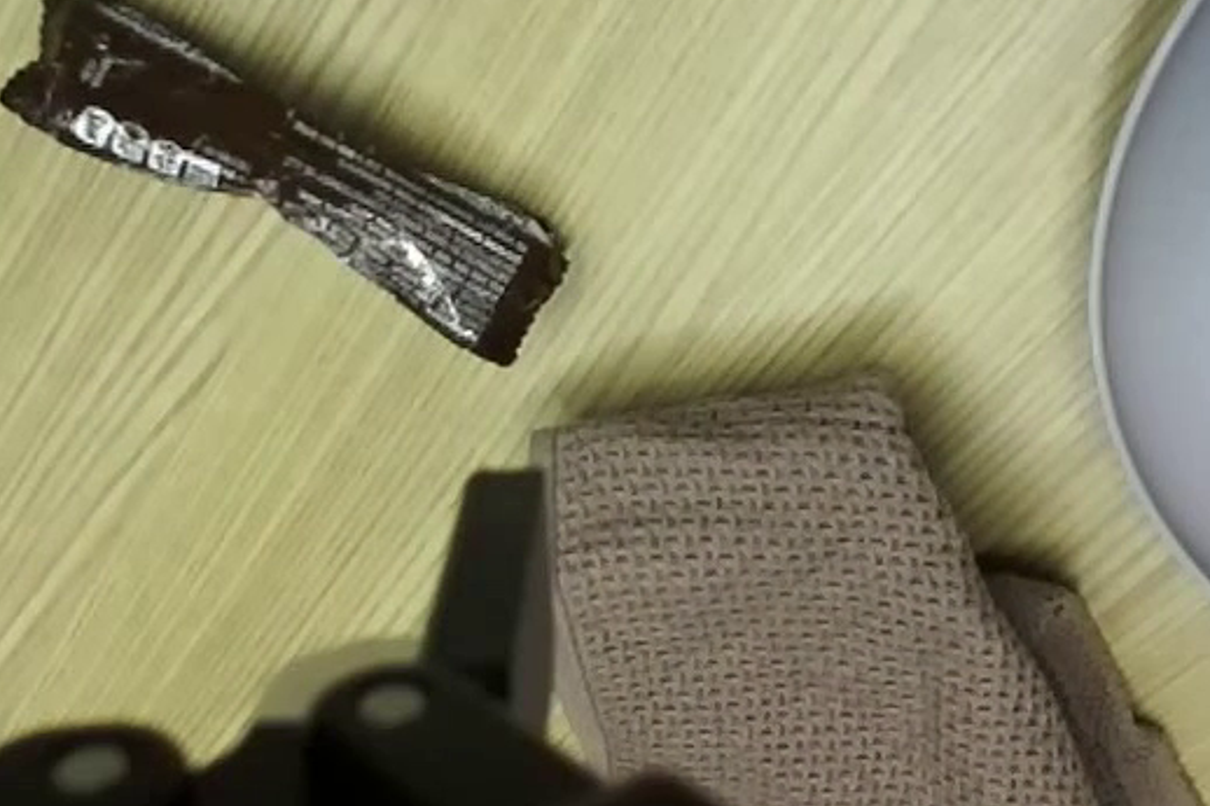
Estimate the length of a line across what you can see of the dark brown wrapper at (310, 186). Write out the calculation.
Actual size ≈ 12.4 cm
Edges: (40, 43), (537, 307)
Size in the image = sqrt((537 - 40)^2 + (307 - 43)^2) = 563 px
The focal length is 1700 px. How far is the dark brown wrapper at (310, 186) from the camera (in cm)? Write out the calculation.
Depth = focal length * actual size / size in the image = 1700 * 12.4 / 563 = 37.4 cm
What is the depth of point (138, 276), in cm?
43.3
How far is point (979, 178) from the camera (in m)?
0.375
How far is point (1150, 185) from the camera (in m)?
0.357
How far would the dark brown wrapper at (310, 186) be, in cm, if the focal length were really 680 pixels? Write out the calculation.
Depth = focal length * actual size / size in the image = 680 * 12.4 / 563 = 15.0 cm
